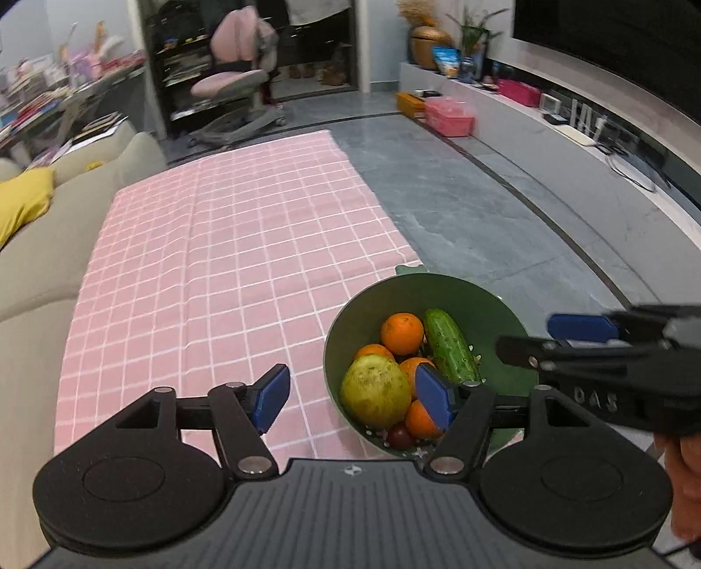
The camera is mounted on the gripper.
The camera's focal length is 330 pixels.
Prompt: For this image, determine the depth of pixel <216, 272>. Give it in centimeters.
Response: Approx. 45.7 centimeters.

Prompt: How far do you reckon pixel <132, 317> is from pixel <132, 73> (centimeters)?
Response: Approx. 209.7 centimeters.

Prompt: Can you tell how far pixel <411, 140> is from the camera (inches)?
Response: Approx. 65.9 inches.

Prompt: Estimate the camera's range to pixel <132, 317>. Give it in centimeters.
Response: Approx. 40.6 centimeters.

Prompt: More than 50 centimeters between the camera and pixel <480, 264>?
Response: Yep.

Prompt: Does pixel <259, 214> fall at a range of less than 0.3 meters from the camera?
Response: Nope.

